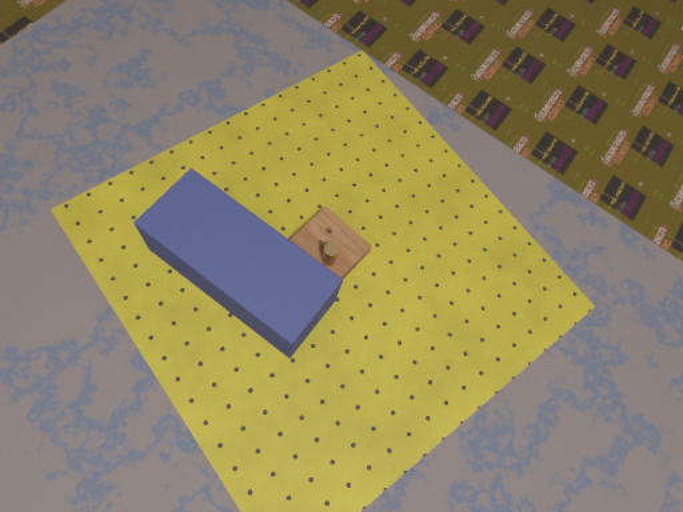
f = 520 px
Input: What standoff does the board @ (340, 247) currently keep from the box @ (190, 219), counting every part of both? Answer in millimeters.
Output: 9 millimeters
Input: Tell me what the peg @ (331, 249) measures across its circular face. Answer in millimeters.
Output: 14 millimeters
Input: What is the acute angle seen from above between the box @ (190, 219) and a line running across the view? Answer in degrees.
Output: 36 degrees
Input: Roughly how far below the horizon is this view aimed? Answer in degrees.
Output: 67 degrees
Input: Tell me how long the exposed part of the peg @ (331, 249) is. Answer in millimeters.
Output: 27 millimeters
